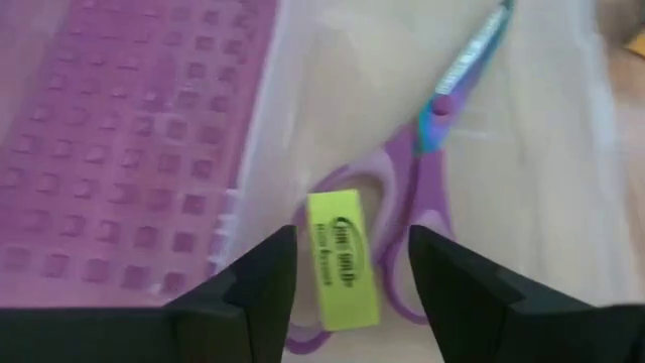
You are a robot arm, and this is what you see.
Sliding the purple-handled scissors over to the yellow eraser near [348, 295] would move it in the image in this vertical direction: down.
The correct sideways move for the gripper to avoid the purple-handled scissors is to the left.
